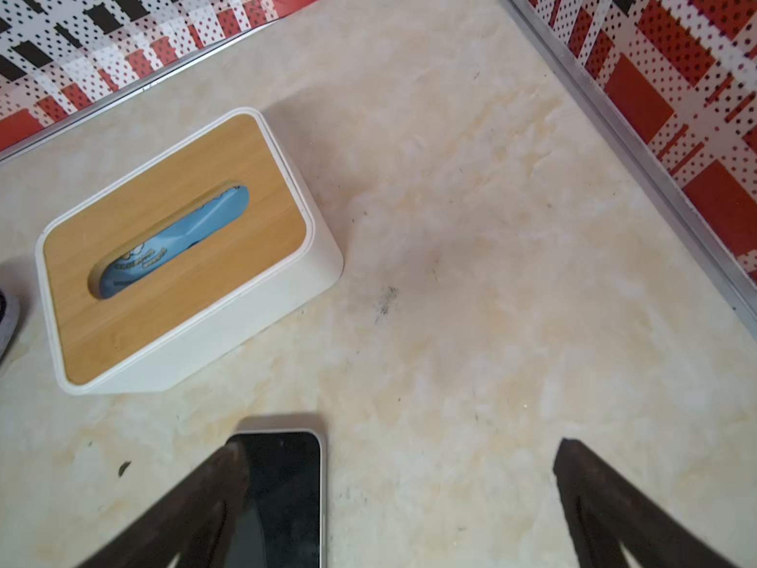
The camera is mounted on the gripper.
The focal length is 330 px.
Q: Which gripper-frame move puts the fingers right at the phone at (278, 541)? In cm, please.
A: 7.6 cm to the left, 13.9 cm down and 5.5 cm forward
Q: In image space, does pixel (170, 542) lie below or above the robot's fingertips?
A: below
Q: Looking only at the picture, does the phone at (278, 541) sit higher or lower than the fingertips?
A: lower
